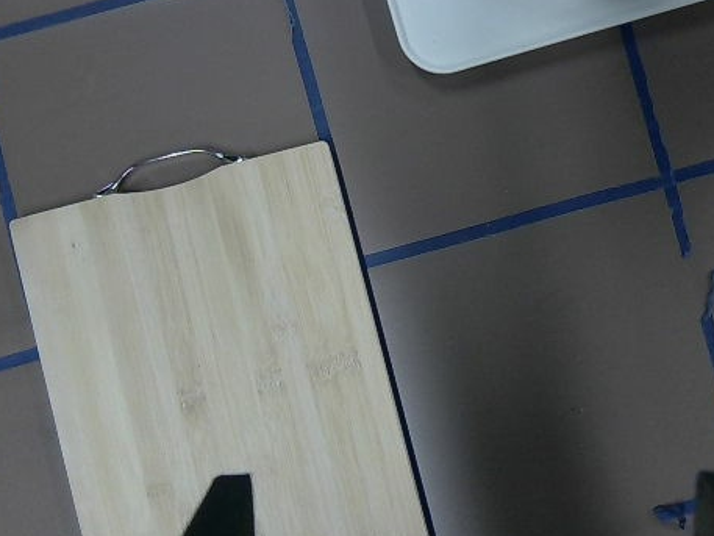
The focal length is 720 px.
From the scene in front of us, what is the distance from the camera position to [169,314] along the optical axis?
54.3cm

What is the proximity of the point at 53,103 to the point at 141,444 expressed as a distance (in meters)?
0.26

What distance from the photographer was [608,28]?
52.2cm

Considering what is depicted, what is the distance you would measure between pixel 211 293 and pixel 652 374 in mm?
328

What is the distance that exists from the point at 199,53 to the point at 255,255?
158 millimetres

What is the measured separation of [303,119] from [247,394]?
0.21 m

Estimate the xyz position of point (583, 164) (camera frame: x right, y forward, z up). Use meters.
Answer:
(0.167, 0.522, 0.076)

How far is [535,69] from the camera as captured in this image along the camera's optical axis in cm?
52.6

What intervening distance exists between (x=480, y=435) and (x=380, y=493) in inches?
3.29

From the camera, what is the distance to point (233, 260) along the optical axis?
1.770 ft

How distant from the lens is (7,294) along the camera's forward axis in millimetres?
559

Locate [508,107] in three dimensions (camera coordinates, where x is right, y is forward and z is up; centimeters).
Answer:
(11.3, 52.8, 12.0)

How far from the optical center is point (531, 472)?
532 mm

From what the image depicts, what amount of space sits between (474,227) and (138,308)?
0.25 meters

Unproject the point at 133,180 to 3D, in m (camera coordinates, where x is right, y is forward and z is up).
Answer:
(-0.165, 0.551, 0.065)

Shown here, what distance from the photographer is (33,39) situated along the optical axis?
55.5 cm

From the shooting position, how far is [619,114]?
52.0 cm

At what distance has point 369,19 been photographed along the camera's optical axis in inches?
21.13
